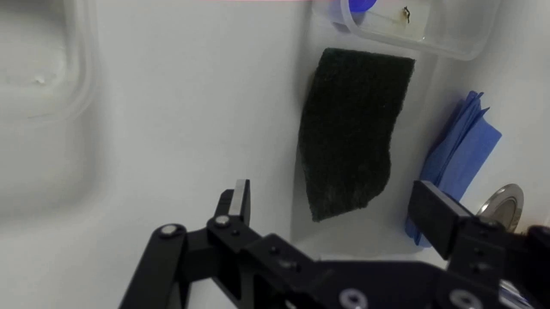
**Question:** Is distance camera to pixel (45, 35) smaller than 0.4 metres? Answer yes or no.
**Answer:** Yes

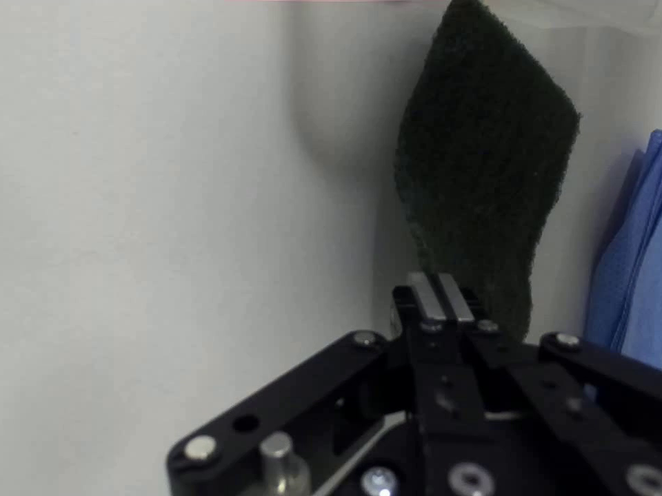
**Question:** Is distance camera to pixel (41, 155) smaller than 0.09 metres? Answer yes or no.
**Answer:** No

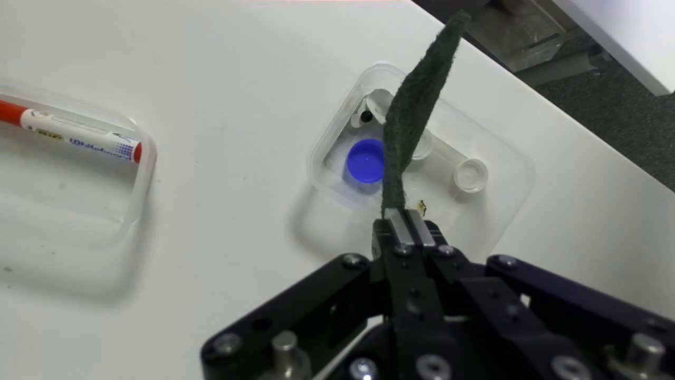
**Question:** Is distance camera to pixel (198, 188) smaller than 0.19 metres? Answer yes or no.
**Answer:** No

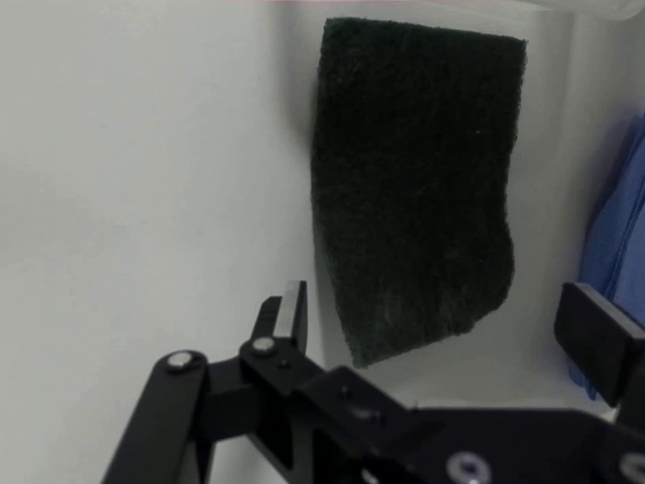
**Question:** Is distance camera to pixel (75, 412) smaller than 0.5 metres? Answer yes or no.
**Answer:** Yes

